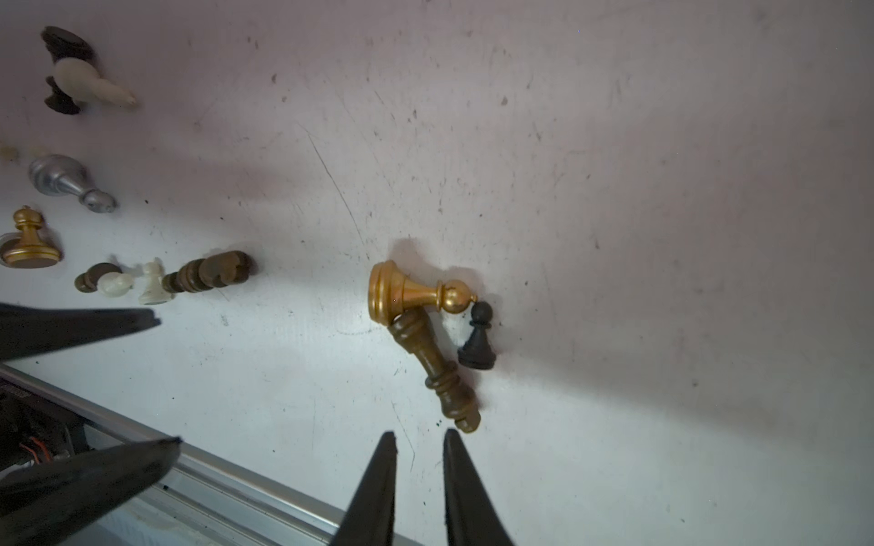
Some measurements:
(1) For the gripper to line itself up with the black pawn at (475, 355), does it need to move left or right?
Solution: right
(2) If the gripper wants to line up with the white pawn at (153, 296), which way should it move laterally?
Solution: left
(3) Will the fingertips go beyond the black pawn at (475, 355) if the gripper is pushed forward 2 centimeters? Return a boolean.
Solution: false
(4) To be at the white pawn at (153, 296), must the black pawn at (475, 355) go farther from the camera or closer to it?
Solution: farther
